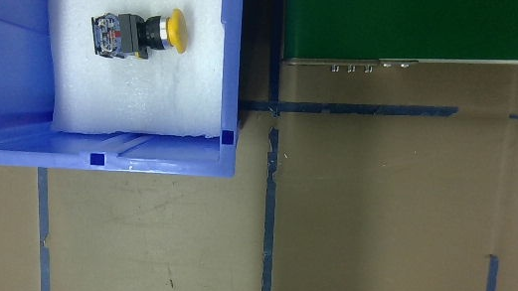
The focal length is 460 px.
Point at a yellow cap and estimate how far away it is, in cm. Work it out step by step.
Pixel: (177, 27)
Edge pixels: (177, 9), (177, 51)
Size in the image = 51 - 9 = 42 px
True size ≈ 3.6 cm
Distance from the camera = focal length · true size / size in the image = 460 · 3.6 / 42 = 39.4 cm
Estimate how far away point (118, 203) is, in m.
0.488
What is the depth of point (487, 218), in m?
0.481
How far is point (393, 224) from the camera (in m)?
0.484
